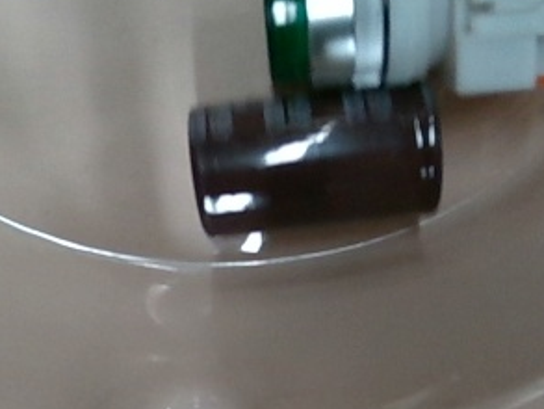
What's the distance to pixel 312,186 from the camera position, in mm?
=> 168 mm
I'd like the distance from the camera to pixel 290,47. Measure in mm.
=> 163 mm
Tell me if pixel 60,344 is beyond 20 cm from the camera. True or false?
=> false
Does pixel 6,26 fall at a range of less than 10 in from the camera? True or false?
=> true
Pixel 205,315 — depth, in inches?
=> 6.8 in
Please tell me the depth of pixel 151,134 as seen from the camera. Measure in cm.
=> 18.3 cm
